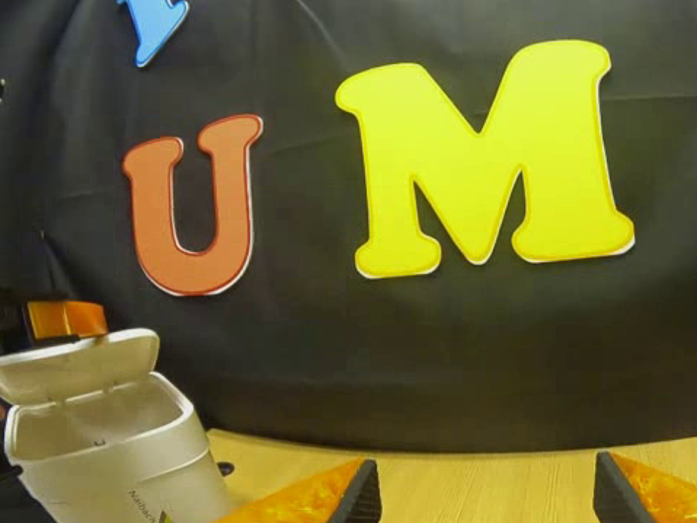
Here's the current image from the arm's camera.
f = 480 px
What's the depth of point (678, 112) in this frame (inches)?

16.6 in, roughly.

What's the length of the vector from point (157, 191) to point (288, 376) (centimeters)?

Close to 43.1 cm.

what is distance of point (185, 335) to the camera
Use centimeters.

Depth: 80.2 cm.

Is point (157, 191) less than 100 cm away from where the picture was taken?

Yep.

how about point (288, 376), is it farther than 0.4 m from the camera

Yep.

